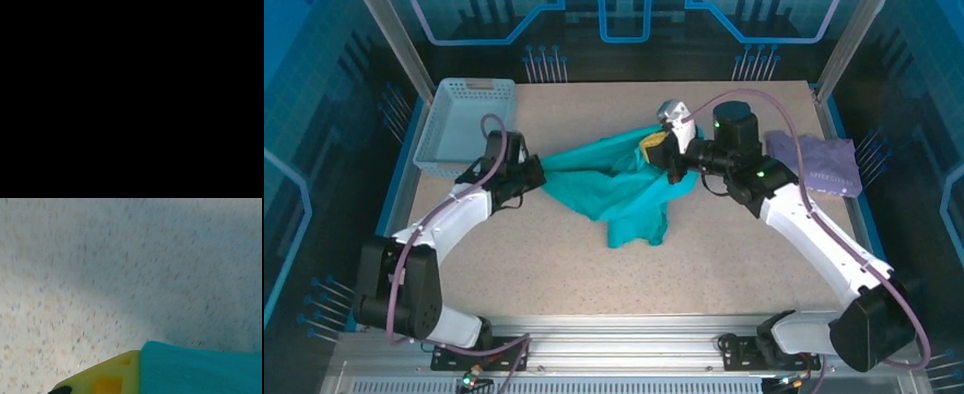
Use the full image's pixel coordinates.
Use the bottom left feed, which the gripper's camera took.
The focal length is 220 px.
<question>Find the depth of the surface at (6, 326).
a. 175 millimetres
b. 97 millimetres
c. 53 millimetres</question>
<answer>a</answer>
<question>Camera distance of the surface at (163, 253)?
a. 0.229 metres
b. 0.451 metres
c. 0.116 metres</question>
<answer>a</answer>
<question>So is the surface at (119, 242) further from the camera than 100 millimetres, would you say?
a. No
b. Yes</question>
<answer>b</answer>
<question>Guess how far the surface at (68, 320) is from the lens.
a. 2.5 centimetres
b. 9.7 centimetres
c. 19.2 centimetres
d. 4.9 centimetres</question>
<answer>c</answer>
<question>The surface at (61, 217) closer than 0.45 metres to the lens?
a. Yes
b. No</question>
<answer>a</answer>
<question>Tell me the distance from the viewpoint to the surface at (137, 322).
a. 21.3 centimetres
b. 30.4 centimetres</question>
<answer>a</answer>
